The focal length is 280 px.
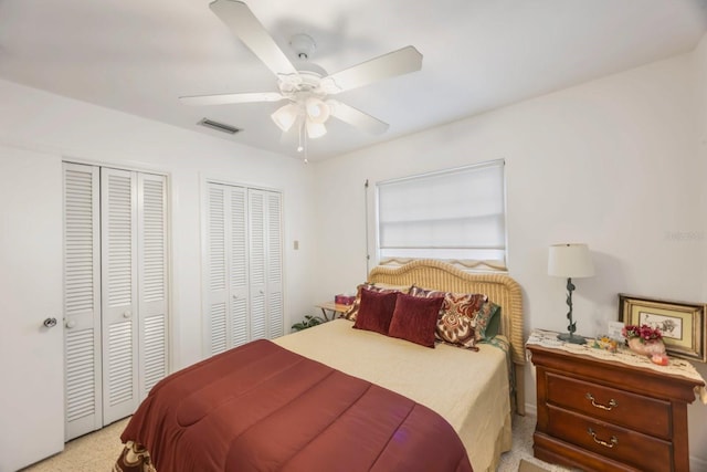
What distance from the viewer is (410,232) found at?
307 centimetres

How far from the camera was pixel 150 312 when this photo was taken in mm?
2518

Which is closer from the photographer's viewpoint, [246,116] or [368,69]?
[368,69]

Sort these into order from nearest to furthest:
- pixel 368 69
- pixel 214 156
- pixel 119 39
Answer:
pixel 368 69 → pixel 119 39 → pixel 214 156

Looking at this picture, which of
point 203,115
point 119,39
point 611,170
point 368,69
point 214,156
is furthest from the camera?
point 214,156

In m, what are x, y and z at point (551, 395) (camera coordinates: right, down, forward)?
(1.31, 1.05, 1.82)

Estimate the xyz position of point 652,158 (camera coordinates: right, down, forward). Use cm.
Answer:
(198, -51, 183)

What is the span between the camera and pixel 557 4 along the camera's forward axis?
1337mm

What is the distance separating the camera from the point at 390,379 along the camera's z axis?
1625 millimetres

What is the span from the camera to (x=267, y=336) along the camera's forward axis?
3408mm

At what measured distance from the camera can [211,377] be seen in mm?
1594

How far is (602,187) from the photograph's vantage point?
198cm

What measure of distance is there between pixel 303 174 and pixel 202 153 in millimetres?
1327

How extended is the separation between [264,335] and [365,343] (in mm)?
1707

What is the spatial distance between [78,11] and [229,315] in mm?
2603

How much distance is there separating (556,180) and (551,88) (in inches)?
27.4

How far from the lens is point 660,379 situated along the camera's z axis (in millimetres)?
1486

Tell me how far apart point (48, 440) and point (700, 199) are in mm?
4521

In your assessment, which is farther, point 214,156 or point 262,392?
point 214,156

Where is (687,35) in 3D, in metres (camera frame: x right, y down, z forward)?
(1.90, -1.14, 1.57)

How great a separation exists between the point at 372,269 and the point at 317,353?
55.6 inches

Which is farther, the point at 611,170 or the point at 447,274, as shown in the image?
the point at 447,274

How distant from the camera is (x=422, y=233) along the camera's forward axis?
2982mm
